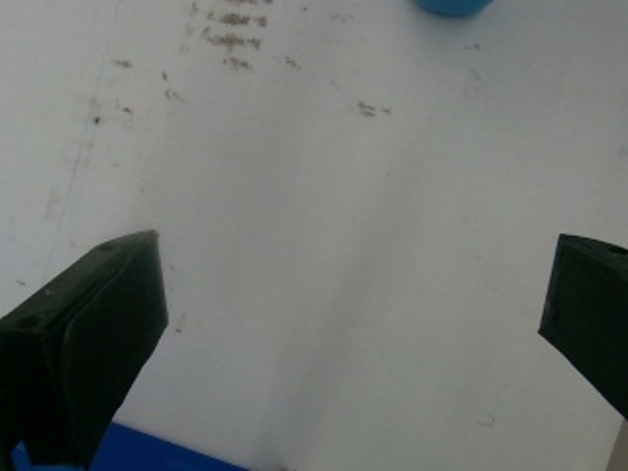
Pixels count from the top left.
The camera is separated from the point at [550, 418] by 21 cm.
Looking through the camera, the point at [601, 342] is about 8 cm away.
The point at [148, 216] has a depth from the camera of 22 cm.
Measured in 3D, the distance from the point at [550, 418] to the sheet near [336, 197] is 15 cm.
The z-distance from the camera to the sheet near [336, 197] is 21 cm.
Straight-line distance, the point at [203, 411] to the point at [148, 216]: 10 cm.
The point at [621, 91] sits 20 cm from the camera.
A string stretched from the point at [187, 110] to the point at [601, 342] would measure 20 cm.
